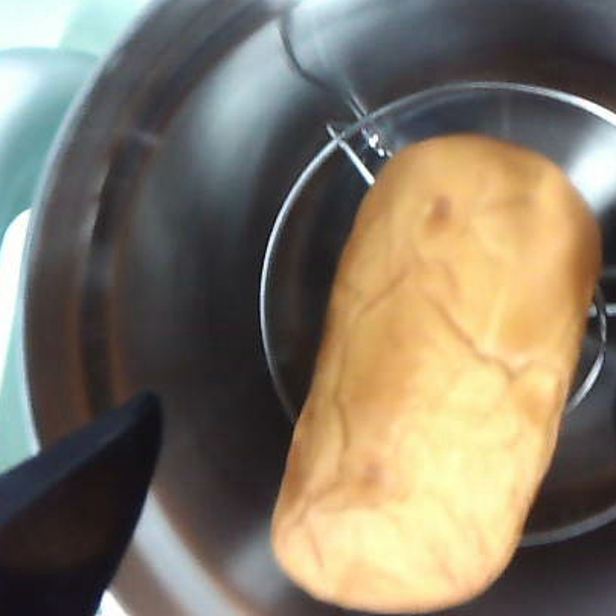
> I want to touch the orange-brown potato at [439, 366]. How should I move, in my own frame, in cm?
0.7 centimetres to the right, 1.5 centimetres up, 0.9 centimetres back.
